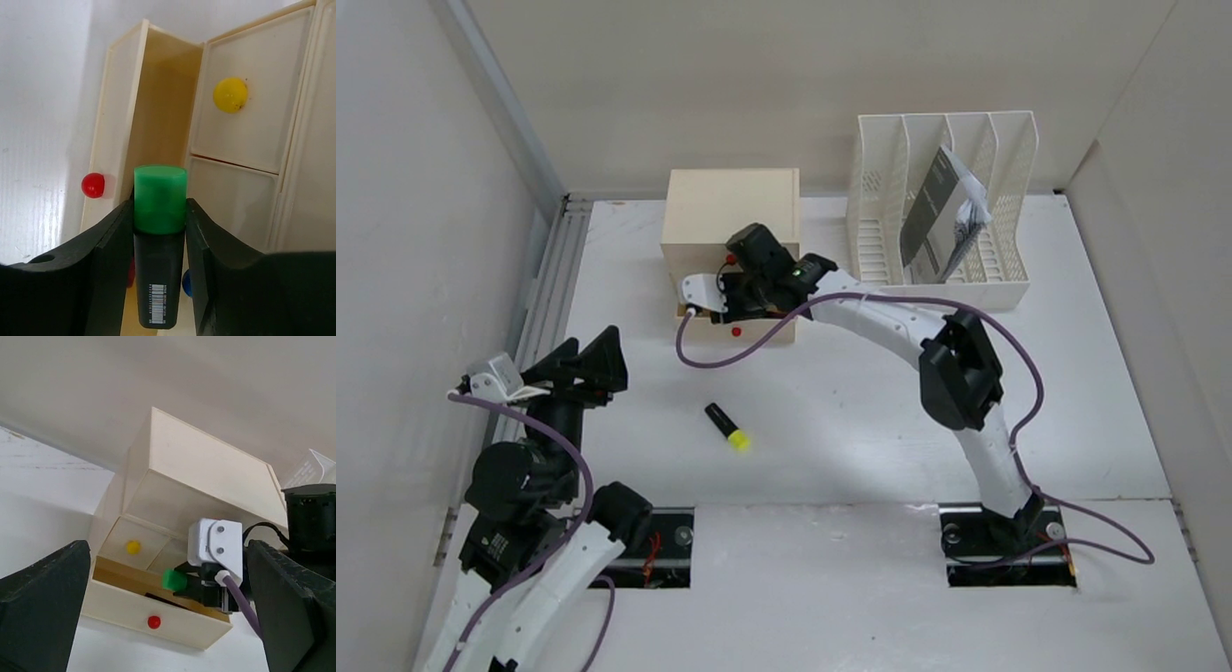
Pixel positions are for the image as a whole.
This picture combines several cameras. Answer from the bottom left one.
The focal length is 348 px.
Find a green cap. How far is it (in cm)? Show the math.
Location: (174, 580)
Edge pixels: (162, 580), (187, 580)
Apparent span = 187 - 162 = 25 px
Physical span ≈ 3.2 cm
Distance from the camera = focal length · physical span / apparent span = 348 · 3.2 / 25 = 44.5 cm
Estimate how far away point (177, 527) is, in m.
0.447
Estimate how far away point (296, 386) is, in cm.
69.8
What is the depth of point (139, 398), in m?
0.699
